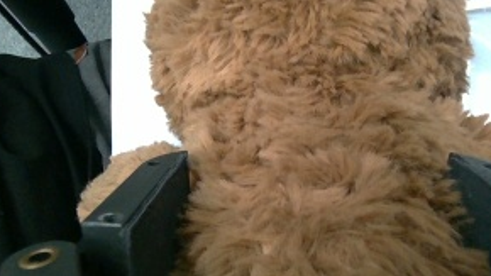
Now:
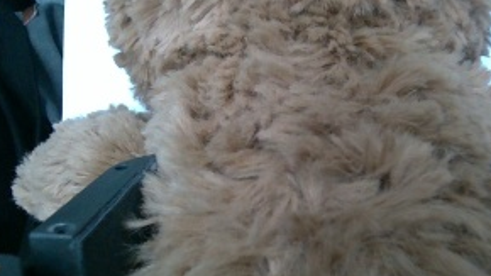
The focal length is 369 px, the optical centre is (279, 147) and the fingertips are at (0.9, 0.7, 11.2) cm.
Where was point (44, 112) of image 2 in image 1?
[95, 143]
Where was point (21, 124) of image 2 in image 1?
[76, 155]
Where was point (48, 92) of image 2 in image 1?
[96, 123]
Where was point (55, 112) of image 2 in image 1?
[104, 144]
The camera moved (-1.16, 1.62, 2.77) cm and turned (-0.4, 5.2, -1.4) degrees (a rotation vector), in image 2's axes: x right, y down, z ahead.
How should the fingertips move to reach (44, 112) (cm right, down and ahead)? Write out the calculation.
Same point in image 1: (95, 143)
Lens distortion: small
Corrected for the turn = (95, 143) rotated by (0.4, -5.2, 1.4) degrees = (51, 135)
Disparity in y = 135 - 112 = 23 px
Pixels from centre = 135 - 147 = -12 px
Depth = (focal length * move down - pixels from centre * move ahead) / disparity = (369 * 1.62 - (-12) * 2.77) / 23 = (597.78 - (-33.24)) / 23 = 631.02 / 23 = 27.4 cm
Right of the camera = (x - centre x) * depth / focal length = (44 - 279) * 27.4 / 369 = -17.4 cm
Down from the camera = (y - centre y) * depth / focal length = (112 - 147) * 27.4 / 369 = -2.6 cm
From the fingertips = (right, down, depth) - fingertips = (-17.4, -2.6, 27.4) - (0.9, 0.7, 11.2) = (-18.3, -3.3, 16.2) cm
If I closed now, would that point be between the fingertips? no
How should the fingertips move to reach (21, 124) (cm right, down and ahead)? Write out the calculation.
Same point in image 1: (76, 155)
Lens distortion: small
Corrected for the turn = (76, 155) rotated by (0.4, -5.2, 1.4) degrees = (30, 147)
Disparity in y = 147 - 124 = 23 px
Pixels from centre = 147 - 147 = 0 px
Depth = (focal length * move down - pixels from centre * move ahead) / disparity = (369 * 1.62 - 0 * 2.77) / 23 = (597.78 - 0) / 23 = 597.78 / 23 = 26.0 cm
Right of the camera ≈ -18.4 cm
Down from the camera ≈ -1.6 cm
From the fingertips = (right, down, depth) - fingertips = (-18.4, -1.6, 26.0) - (0.9, 0.7, 11.2) = (-19.3, -2.3, 14.8) cm
If I closed now, would that point be between the fingertips? no
